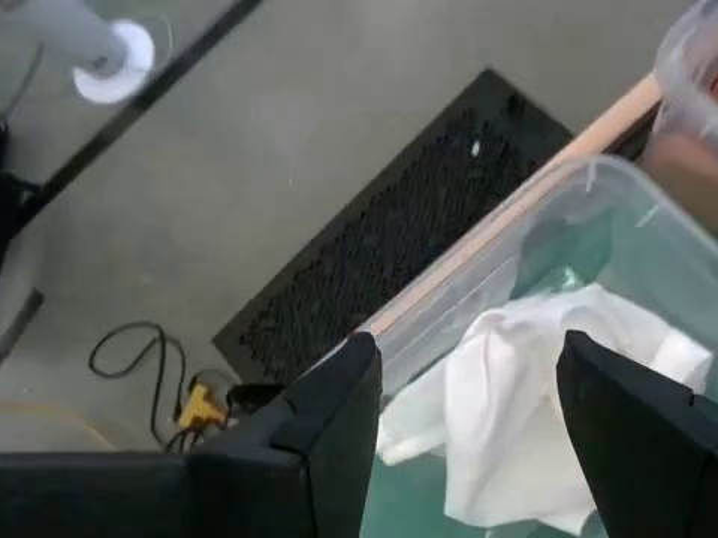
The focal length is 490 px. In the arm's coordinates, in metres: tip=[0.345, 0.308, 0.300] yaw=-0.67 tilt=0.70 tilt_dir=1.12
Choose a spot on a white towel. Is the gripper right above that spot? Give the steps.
White towel: at (476, 410)
Spot straight below the gripper: (499, 405)
Offset right in the image ~ -0.014 m
Offset up in the image ~ -0.002 m
Image right, in the arm's axes = (cos(yaw), sin(yaw)) = (cos(-0.67), sin(-0.67)) = (0.784, -0.621)
Image up, in the arm's axes = (-sin(yaw), cos(yaw)) = (0.621, 0.784)
Move = offset right * image right + offset up * image up = -0.014 * (0.784, -0.621) + (-0.002) * (0.621, 0.784) = (-0.012, 0.007) m
New position = tip + move = (0.345, 0.308) + (-0.012, 0.007) = (0.333, 0.315) m
Distance to move = sqrt((-0.012)**2 + 0.007**2) = 0.014 m
Lined up (within 0.02 m)? 0.014 < 0.02, so yes
